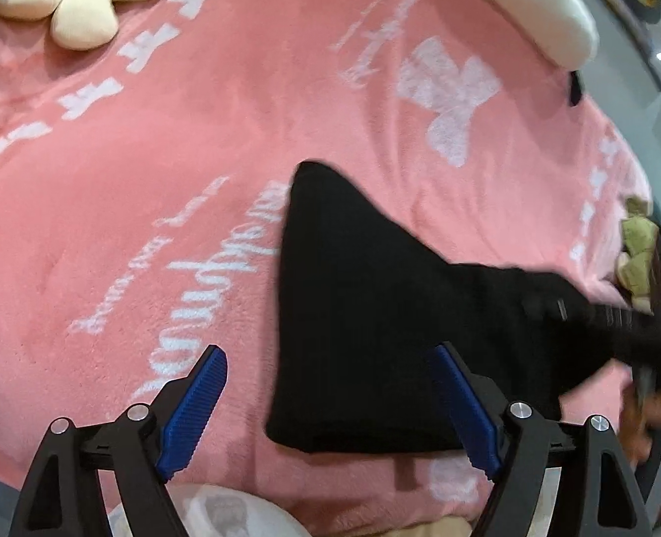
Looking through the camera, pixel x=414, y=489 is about 16 cm away.
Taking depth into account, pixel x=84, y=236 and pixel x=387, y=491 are 28 cm apart.
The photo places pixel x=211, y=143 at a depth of 34 cm.
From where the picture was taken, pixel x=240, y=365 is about 17 cm away.
